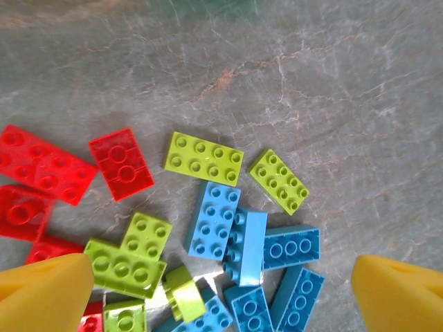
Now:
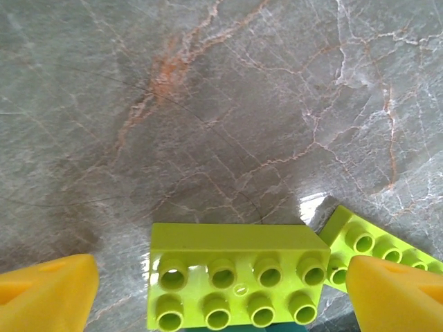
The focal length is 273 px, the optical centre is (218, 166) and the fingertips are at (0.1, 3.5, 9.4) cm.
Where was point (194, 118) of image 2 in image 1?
[228, 96]
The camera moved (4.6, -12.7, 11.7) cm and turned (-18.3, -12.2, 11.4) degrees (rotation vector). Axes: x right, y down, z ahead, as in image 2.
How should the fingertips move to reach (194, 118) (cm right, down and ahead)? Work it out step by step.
Match in image 1: (228, 96)
Lens distortion: small
Without the rotation = (228, 96) rotated by (18.3, 12.2, -11.4) degrees = (267, -20)
Parallax in y = -20 − 118 = -138 px
Pixels from centre = -20 − 166 = -186 px
Depth = (focal length × move down − pixels from centre × move ahead) ÷ parallax = (273 × (-12.7) − (-186) × 11.7) ÷ (-138) = (-3467.1 − (-2176.2)) ÷ (-138) = -1290.9 ÷ (-138) = 9.4 cm
Right of the camera = (x − centre x) × depth ÷ focal length = (194 − 218) × 9.4 ÷ 273 = -0.8 cm
Down from the camera = (y − centre y) × depth ÷ focal length = (118 − 166) × 9.4 ÷ 273 = -1.7 cm
Offset = (right, down, depth) − fingertips = (-0.8, -1.7, 9.4) − (0.1, 3.5, 9.4) = (-0.9, -5.2, 0.0) cm
Between the fingers? no
